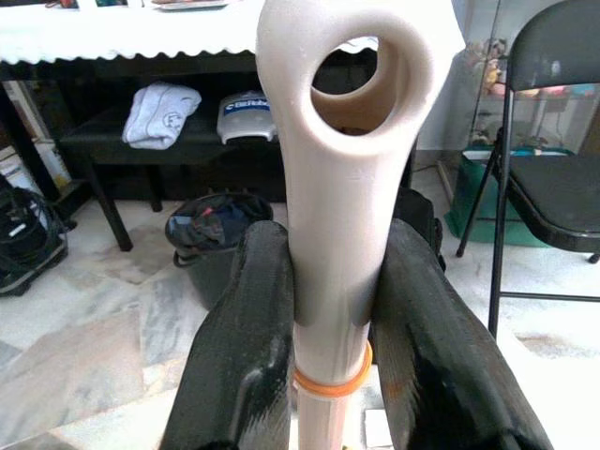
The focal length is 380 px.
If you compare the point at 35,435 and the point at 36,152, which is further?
the point at 36,152

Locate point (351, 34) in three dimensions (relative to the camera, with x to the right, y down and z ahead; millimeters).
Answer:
(8, -30, 61)

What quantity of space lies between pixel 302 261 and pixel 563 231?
808mm

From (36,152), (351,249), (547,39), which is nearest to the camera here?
(351,249)

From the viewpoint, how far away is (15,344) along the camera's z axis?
106.2 centimetres

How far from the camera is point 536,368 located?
0.922 metres

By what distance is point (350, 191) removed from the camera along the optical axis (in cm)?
6.6

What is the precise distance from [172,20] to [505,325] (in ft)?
3.809

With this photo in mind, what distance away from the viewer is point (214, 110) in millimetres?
1095

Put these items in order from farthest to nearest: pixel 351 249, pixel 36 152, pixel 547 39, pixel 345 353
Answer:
pixel 36 152, pixel 547 39, pixel 345 353, pixel 351 249

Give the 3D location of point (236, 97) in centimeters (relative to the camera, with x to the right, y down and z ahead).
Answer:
(-18.9, -35.8, 108.3)

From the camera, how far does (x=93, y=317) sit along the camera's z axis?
1.125 meters

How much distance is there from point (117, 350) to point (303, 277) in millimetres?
1117

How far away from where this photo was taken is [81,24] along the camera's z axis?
0.980 m

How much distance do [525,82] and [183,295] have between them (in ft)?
3.511

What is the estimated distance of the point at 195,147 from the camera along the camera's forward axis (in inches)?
39.78

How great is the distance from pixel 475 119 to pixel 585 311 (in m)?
0.762

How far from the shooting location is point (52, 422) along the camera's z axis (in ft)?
2.896

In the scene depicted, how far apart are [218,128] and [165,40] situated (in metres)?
0.252

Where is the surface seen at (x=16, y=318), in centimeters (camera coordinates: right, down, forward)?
(-85.5, 28.1, 113.8)

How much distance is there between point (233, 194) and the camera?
1103 millimetres

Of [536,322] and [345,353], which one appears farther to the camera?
[536,322]

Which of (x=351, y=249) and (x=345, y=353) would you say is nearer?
(x=351, y=249)
